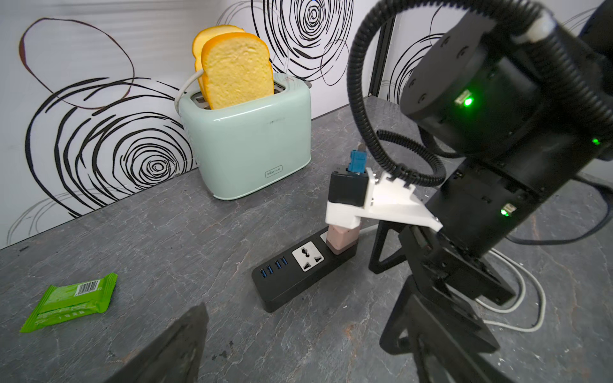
> Depth to the spot at pixel (477,98), please. Tell me briefly.
Around 4.7 inches.
> Need the closer of the spot at pixel (525,105) and the spot at pixel (451,370) to the camera. Tell me briefly.
The spot at pixel (451,370) is in front.
> What distance separates the spot at pixel (162,236) from the camera? Tell me briefly.
Close to 14.1 inches.
